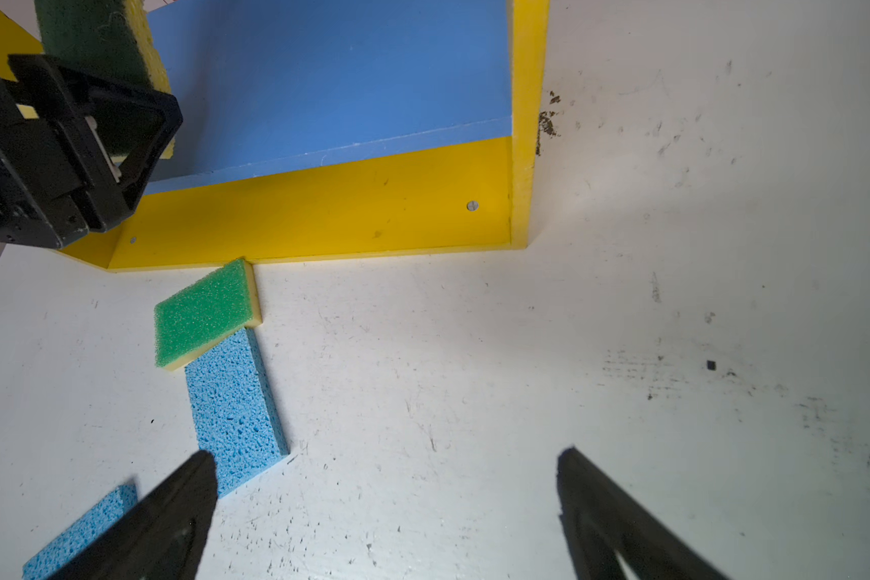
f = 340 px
Operator: real length of the green sponge at (217, 306)? No need to be exact.
Robot: 119 mm
Operator: I'd like to know the distance between the light blue sponge at (119, 500) and the green sponge at (217, 306). No need to be exact.
Robot: 180 mm
Operator: How far is the green sponge at (217, 306) from where the picture was taken? No need to be exact.
Robot: 345 mm
